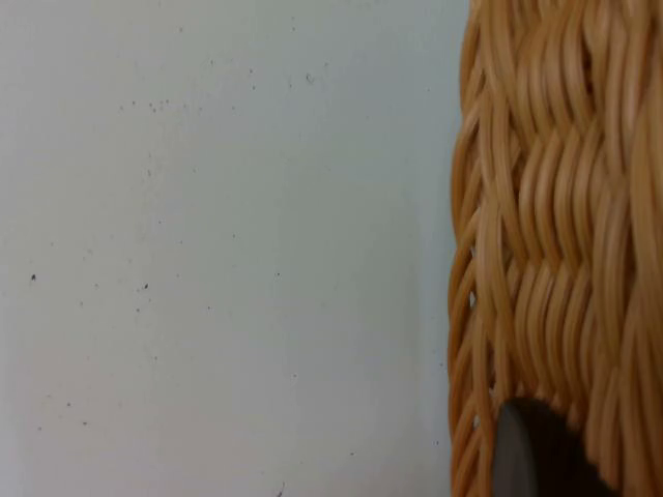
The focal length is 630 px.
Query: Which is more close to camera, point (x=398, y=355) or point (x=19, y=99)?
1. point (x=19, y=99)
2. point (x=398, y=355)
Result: 1
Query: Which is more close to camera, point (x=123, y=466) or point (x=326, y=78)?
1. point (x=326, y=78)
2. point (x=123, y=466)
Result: 2
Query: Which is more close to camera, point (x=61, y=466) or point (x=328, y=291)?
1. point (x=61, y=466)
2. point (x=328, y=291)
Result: 1
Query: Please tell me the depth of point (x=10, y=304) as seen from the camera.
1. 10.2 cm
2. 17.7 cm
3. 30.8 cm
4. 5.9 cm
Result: 2
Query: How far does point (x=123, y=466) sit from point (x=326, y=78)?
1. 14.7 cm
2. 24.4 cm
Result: 1
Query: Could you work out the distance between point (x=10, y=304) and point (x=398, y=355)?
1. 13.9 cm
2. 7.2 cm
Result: 1
